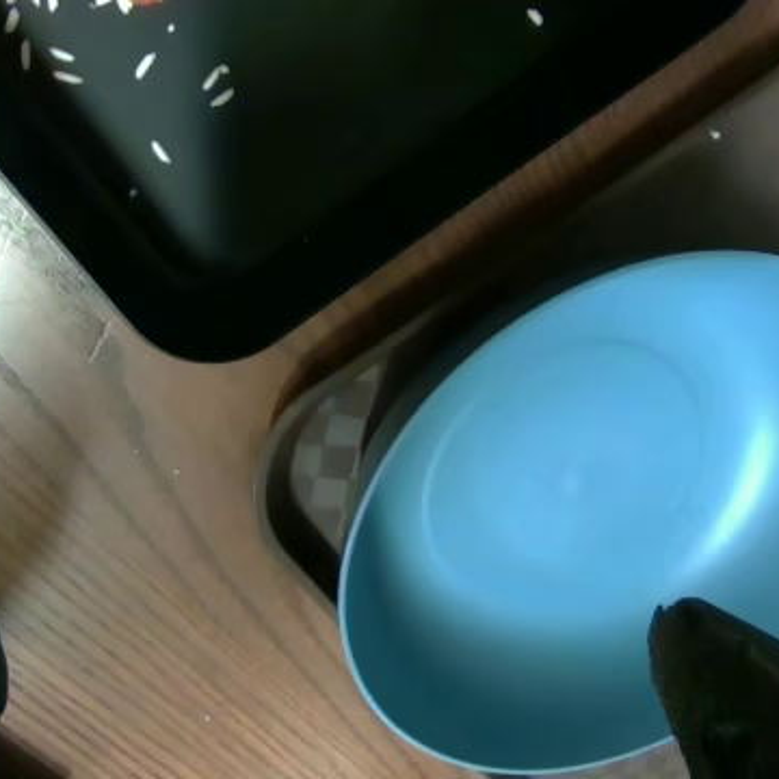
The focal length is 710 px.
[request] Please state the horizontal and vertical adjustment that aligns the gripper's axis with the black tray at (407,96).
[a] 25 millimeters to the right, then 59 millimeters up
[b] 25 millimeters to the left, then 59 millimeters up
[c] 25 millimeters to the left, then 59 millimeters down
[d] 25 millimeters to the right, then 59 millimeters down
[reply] [a]
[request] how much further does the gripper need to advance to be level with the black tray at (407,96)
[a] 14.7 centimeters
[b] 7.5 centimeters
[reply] [a]
